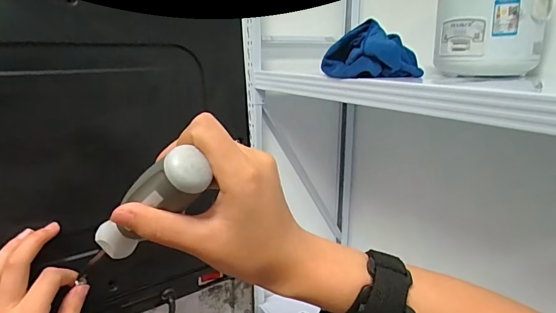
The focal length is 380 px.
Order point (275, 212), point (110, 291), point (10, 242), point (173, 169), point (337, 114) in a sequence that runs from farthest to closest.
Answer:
1. point (337, 114)
2. point (110, 291)
3. point (10, 242)
4. point (275, 212)
5. point (173, 169)

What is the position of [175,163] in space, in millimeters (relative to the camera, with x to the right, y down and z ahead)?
(-52, 4, 194)

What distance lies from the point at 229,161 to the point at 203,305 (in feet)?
0.983

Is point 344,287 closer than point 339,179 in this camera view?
Yes

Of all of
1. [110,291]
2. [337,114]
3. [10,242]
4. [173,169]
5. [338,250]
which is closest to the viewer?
[173,169]

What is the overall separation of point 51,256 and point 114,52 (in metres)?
0.187

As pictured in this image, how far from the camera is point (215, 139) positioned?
20.2 centimetres

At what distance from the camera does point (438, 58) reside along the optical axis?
888 millimetres

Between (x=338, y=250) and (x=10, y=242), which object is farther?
(x=10, y=242)

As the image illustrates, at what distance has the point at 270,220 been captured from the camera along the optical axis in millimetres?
214

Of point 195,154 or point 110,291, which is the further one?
point 110,291

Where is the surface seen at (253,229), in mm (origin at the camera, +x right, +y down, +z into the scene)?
(-14, 40, 211)

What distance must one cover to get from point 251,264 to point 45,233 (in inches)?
8.09

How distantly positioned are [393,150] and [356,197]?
0.846ft

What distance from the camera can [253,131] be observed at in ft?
3.899

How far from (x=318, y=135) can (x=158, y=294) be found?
1152mm

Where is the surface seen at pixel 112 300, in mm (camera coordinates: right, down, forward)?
(-160, 138, 369)

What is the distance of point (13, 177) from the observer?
315 mm

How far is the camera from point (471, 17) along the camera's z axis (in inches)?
31.39

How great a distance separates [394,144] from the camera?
1.367 meters

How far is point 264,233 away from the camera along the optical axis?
0.213m

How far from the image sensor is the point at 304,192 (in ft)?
4.767

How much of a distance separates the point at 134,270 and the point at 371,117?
3.742 feet
